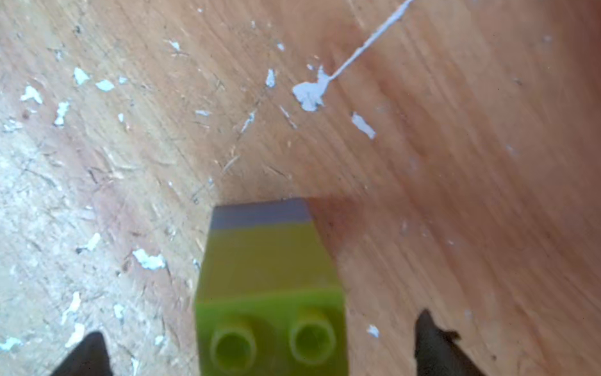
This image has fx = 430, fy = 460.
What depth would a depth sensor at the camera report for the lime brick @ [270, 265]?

approx. 10.6 centimetres

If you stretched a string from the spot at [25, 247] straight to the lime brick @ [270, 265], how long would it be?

approx. 9.4 centimetres

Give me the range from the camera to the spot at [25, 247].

approx. 14.4 centimetres

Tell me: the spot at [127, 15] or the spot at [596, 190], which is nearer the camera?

the spot at [127, 15]

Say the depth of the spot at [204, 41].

approx. 13.3 centimetres

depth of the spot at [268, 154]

approx. 14.6 centimetres

